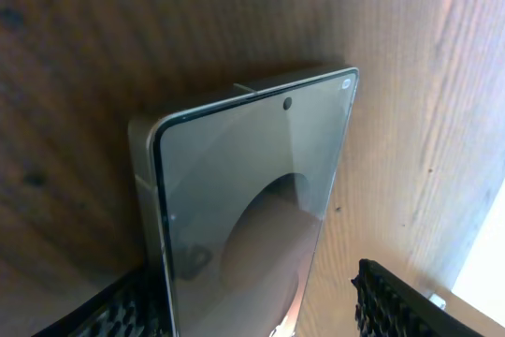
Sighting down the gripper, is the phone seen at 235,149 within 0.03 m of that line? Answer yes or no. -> no
